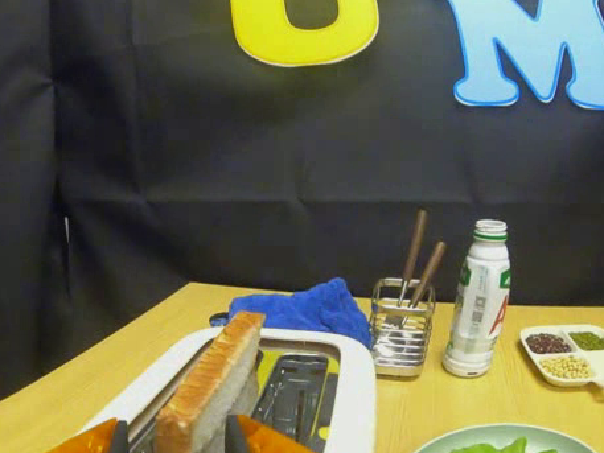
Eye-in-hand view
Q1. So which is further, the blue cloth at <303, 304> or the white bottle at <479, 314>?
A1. The blue cloth

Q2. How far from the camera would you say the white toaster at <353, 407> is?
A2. 18.2 centimetres

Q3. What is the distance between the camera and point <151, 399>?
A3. 18.0 centimetres

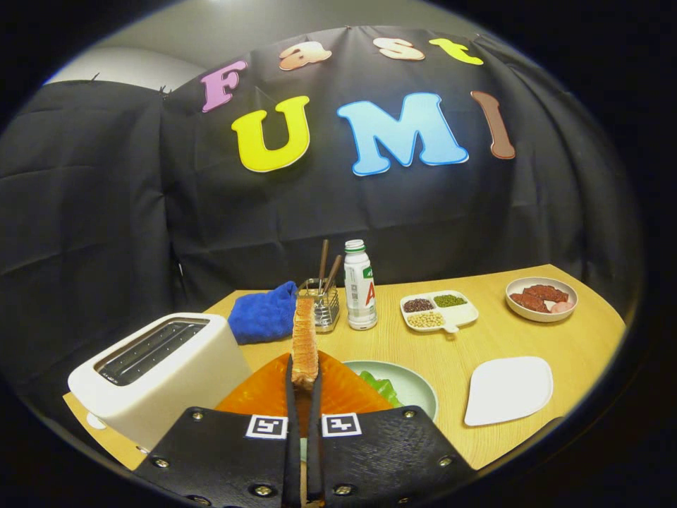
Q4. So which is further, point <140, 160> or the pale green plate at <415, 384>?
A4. Point <140, 160>

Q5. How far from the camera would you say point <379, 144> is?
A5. 61.8 centimetres

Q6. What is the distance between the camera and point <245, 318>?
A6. 44.1 centimetres

